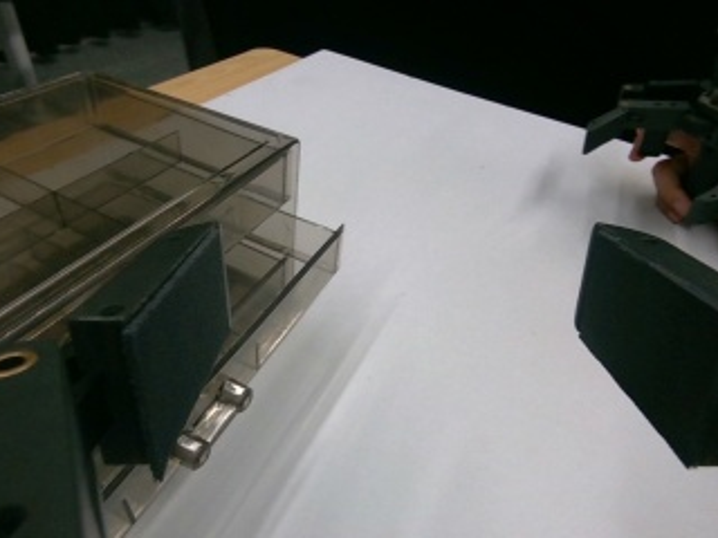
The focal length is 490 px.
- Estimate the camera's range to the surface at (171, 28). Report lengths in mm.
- 2088 millimeters
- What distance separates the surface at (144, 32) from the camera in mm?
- 2020 millimeters
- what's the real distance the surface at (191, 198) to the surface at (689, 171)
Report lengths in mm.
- 409 millimeters
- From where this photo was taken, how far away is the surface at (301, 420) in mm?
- 236 millimeters
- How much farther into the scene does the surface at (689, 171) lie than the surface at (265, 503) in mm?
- 196 millimeters
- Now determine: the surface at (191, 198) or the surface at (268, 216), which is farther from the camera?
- the surface at (268, 216)
